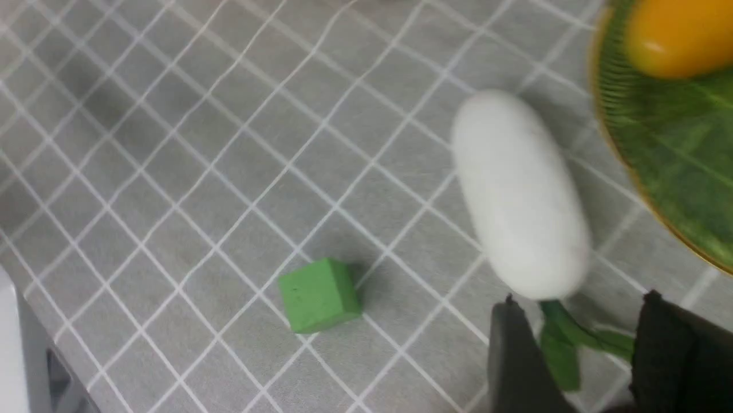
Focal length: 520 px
need width of the small green cube
Use a full sentence. -> The small green cube is roughly 4.4 centimetres across.
